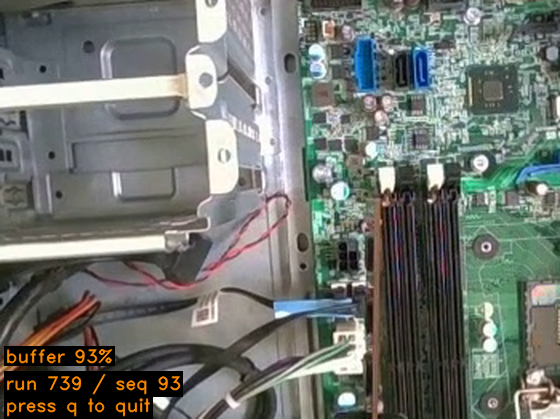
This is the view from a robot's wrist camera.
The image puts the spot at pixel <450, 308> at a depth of 11.2 inches.
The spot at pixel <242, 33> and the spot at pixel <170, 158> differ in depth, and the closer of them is the spot at pixel <242, 33>.
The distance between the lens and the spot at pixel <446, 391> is 11.3 inches.
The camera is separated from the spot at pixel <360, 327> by 11.0 inches.
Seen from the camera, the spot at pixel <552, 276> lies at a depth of 11.3 inches.
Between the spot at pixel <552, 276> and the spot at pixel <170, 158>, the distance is 7.5 inches.
